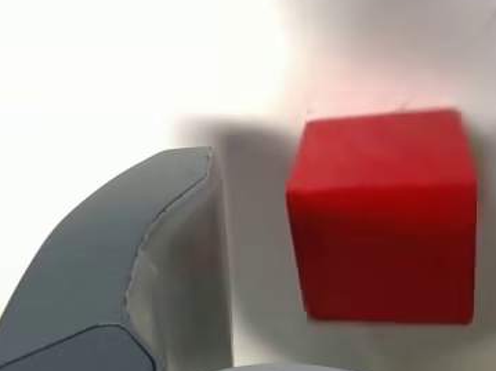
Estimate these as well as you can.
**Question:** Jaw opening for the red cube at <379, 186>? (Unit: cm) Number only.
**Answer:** 3.9

